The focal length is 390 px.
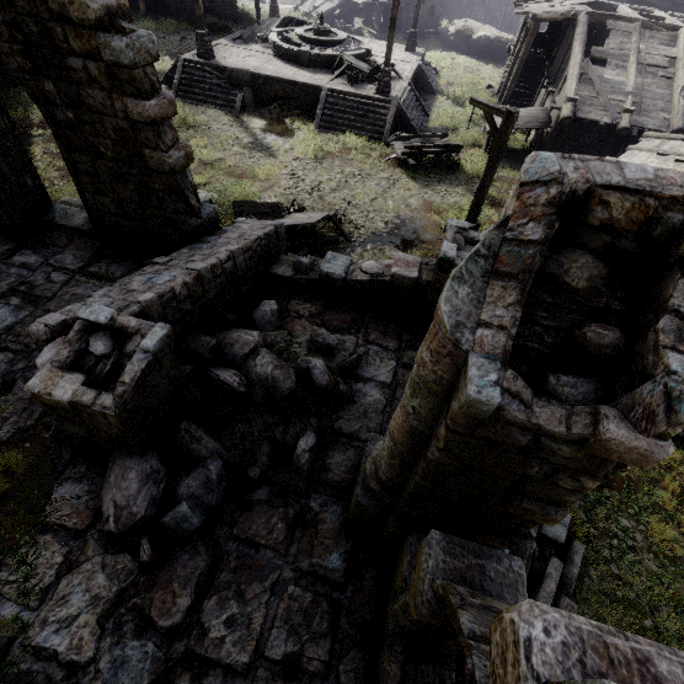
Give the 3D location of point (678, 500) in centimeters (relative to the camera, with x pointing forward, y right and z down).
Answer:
(809, 691, 322)

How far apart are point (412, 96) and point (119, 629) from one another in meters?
25.1

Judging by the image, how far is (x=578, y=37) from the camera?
18336 mm

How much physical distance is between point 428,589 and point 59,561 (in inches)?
203

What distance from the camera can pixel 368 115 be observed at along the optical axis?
64.4 ft

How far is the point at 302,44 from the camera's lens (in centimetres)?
2300

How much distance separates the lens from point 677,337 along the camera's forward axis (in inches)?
102

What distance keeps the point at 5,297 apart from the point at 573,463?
10655mm

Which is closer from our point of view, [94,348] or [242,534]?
[94,348]

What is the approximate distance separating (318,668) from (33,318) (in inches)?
322

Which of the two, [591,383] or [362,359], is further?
[362,359]

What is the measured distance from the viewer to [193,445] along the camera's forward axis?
615 centimetres

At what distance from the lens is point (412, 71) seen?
75.2 ft

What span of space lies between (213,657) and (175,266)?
20.8 ft

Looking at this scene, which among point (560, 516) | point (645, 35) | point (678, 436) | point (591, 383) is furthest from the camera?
point (645, 35)

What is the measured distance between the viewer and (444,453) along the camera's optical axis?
343 centimetres

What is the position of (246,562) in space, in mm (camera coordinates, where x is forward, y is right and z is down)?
(5758, -1345, 3118)

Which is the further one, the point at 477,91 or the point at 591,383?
the point at 477,91

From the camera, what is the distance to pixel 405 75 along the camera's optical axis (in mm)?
22641

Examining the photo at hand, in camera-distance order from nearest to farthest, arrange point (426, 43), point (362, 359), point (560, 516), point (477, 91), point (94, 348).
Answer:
point (560, 516)
point (94, 348)
point (362, 359)
point (477, 91)
point (426, 43)

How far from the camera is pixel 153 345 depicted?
541cm

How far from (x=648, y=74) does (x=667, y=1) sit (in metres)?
13.1

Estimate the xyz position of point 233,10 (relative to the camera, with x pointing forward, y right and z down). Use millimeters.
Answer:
(32442, -9214, -28223)
